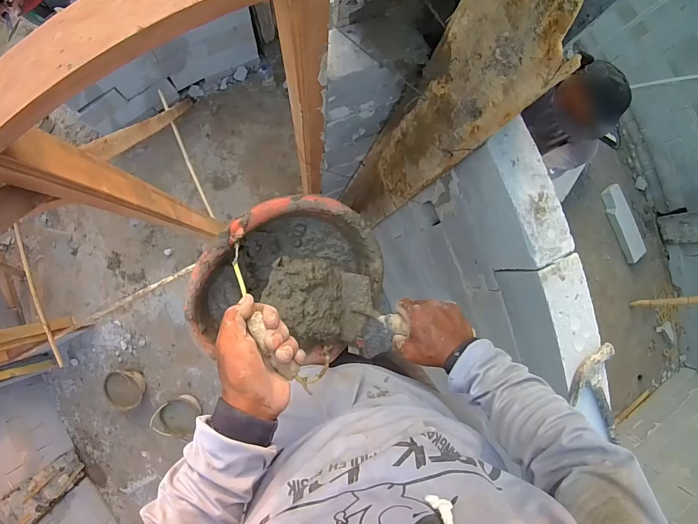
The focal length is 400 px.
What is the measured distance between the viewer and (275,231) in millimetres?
641

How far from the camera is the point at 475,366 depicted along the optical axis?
1.391 feet

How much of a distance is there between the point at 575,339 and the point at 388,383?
0.374 metres

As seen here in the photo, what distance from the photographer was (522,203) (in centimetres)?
62.7

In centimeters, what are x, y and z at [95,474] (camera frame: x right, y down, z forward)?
(-171.4, 144.4, 200.2)

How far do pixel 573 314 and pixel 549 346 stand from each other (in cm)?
7.6

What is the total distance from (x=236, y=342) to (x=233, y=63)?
2.285 metres

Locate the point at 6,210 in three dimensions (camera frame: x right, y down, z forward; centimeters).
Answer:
(-43.6, -8.3, 36.6)

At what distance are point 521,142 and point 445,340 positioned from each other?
0.395 metres

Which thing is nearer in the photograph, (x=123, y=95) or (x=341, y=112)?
(x=341, y=112)

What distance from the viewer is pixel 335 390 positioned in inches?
19.92

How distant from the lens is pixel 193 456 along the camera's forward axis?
0.995ft

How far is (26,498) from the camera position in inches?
53.60

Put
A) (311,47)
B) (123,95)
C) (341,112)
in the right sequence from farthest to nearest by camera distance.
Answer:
(123,95), (341,112), (311,47)

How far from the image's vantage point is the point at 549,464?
314 mm

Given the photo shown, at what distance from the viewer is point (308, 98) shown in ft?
2.076

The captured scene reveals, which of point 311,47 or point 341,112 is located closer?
point 311,47

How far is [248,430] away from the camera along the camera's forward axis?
1.057 feet

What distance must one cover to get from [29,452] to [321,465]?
2.477m

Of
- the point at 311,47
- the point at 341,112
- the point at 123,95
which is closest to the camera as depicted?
the point at 311,47

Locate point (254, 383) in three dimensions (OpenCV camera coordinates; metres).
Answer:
(-0.083, 0.107, 0.331)

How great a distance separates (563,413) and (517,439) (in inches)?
2.29
